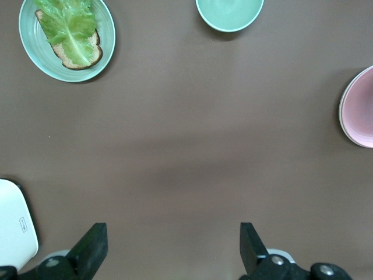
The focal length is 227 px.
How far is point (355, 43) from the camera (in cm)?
50.5
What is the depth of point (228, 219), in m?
0.601
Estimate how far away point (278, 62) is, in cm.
51.2
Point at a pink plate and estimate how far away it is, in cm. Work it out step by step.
Position in the image: (358, 108)
Endpoints: (355, 76), (355, 144)
Span in pixels = 144 - 76 = 68 px
Actual span ≈ 15.6 cm
Depth = focal length · actual span / span in pixels = 227 · 15.6 / 68 = 52.1 cm
